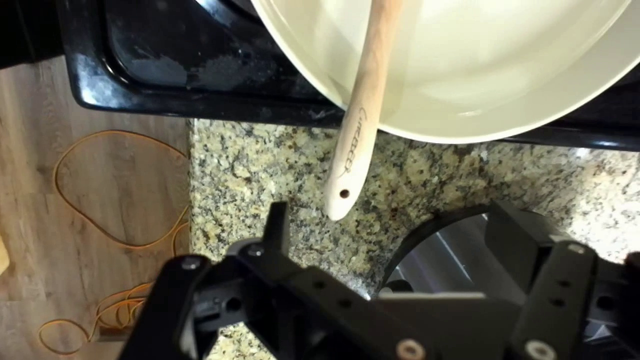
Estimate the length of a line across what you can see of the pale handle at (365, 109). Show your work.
Physical size ≈ 1.9 cm
Opposite edges: (348, 105), (380, 113)
Size in the image = √((380 − 348)² + (113 − 105)²) = 33 px
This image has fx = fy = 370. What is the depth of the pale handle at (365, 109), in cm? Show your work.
Depth = focal length × physical size ÷ size in the image = 370 × 1.9 ÷ 33 = 21.3 cm
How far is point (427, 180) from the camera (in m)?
0.39
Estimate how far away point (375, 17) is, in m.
0.20
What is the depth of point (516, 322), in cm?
7.7
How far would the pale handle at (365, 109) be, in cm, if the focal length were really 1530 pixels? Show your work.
Depth = focal length × physical size ÷ size in the image = 1530 × 1.9 ÷ 33 = 88.1 cm
